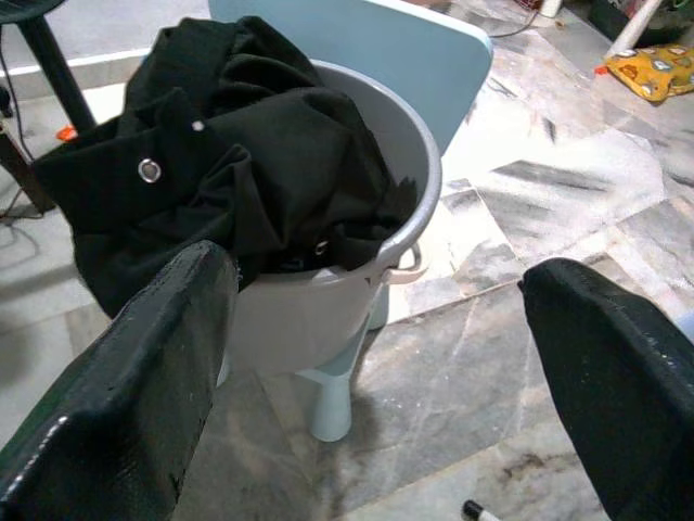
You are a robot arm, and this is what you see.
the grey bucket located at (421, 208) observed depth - 41.2 centimetres.
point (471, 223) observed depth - 116.9 centimetres.
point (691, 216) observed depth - 124.7 centimetres.
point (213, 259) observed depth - 8.8 centimetres.
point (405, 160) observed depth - 49.0 centimetres.
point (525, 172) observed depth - 129.4 centimetres.
